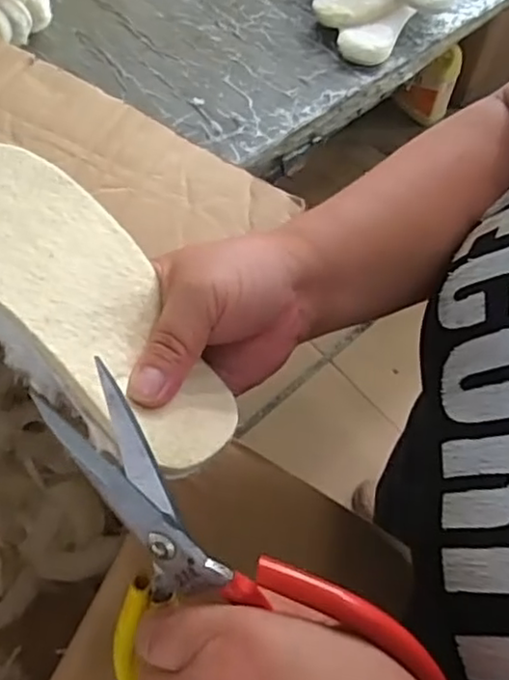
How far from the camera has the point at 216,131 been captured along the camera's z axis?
0.735m

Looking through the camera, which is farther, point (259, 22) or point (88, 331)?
point (259, 22)

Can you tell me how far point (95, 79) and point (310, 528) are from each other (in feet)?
2.112

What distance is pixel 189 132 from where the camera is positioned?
0.738 metres

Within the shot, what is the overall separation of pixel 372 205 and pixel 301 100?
493mm

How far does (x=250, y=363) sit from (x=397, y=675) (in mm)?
134

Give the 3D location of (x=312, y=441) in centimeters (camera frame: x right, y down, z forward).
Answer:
(11.4, 19.6, 136.3)

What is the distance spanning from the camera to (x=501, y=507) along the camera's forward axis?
26.1 centimetres

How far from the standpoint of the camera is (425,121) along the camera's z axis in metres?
1.537

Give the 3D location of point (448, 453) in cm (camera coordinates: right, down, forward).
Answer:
(8.1, 4.6, 28.9)

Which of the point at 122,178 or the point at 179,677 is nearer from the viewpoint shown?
the point at 179,677

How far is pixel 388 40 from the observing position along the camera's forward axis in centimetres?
79.8

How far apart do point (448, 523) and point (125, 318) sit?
0.154 meters

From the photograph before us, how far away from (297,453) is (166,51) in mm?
845

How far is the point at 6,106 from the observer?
390mm

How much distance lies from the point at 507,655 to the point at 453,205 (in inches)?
7.77

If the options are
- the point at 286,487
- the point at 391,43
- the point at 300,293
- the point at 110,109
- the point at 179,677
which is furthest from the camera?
the point at 391,43

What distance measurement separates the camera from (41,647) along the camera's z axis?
0.540 metres

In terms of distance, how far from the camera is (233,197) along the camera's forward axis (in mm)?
414

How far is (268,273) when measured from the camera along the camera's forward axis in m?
0.292

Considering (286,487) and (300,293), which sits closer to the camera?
(300,293)

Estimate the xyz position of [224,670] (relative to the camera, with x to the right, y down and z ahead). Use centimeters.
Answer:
(-1.1, 10.5, 22.8)

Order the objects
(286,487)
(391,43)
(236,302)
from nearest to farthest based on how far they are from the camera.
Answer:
(236,302) → (286,487) → (391,43)
